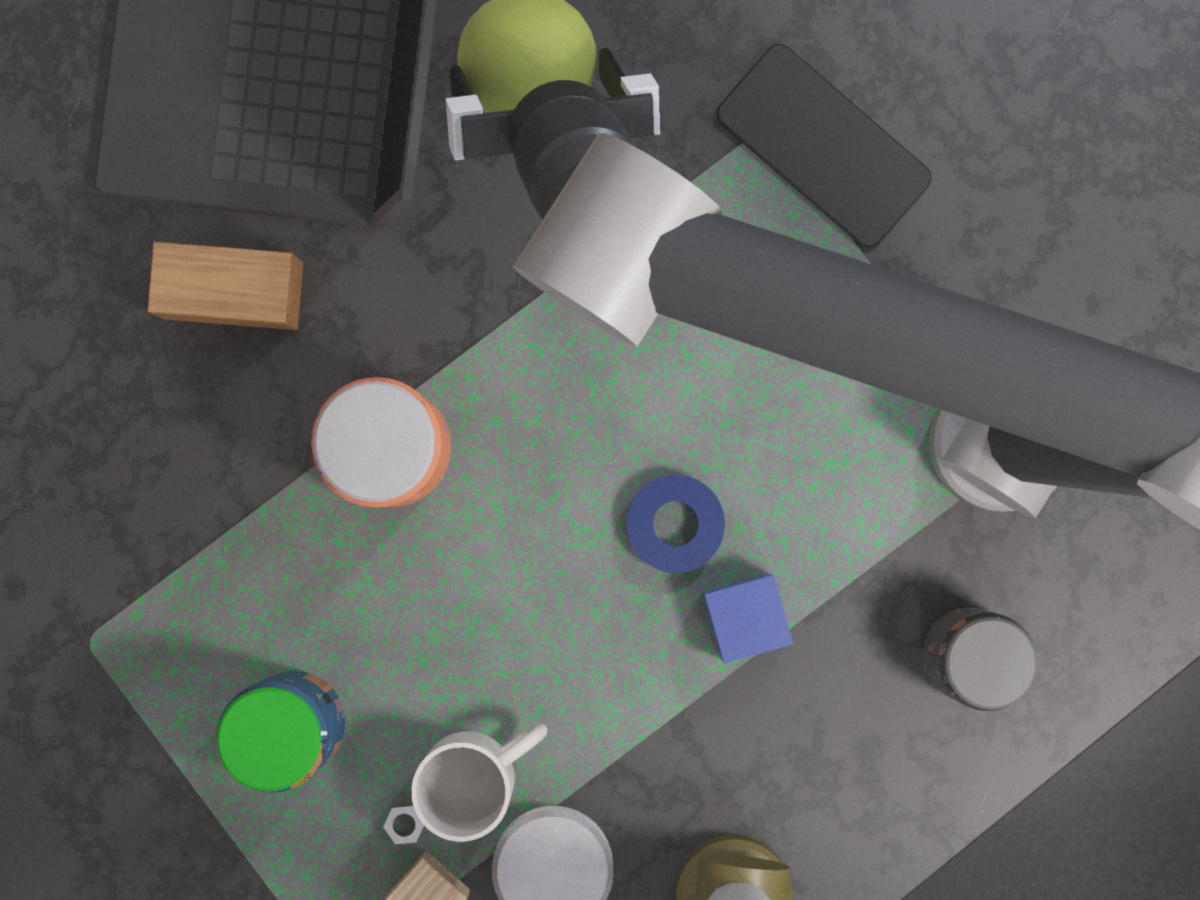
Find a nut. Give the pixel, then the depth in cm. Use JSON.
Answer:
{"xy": [395, 833], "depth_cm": 176.6}

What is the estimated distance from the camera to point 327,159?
5.841 ft

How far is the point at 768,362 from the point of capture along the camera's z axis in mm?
1788

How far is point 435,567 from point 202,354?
22.6 centimetres

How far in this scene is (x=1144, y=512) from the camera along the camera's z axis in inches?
70.36

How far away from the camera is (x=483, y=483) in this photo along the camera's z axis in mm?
1786

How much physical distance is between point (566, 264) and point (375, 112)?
0.587 metres

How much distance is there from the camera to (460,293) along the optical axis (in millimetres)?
1791

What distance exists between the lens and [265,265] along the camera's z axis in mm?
1722

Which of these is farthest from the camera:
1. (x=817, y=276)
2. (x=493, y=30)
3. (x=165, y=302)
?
(x=165, y=302)

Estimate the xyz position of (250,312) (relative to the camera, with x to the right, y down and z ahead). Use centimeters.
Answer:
(-24.1, -9.5, 172.1)

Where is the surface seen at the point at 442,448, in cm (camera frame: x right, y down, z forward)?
(-10.7, -0.1, 169.0)

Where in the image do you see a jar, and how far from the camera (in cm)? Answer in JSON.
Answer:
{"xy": [280, 731], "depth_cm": 163.7}

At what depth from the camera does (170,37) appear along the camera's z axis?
1.784 metres

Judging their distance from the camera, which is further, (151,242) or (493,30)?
(151,242)

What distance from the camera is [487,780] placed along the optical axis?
1777 millimetres

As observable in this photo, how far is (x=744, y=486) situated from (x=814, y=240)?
18.3 cm

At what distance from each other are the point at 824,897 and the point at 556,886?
0.194m
